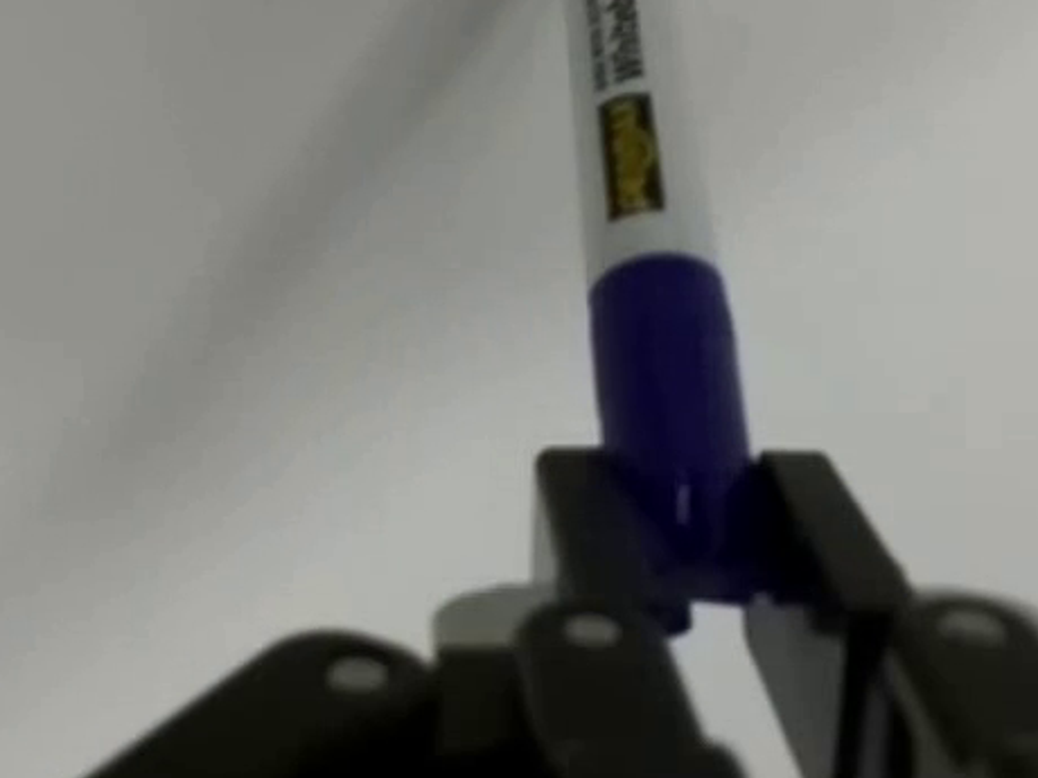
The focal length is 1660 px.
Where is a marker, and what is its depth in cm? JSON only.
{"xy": [664, 339], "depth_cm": 17.8}
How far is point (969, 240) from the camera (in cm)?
31.7
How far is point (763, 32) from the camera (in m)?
0.277
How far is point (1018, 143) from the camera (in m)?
0.304
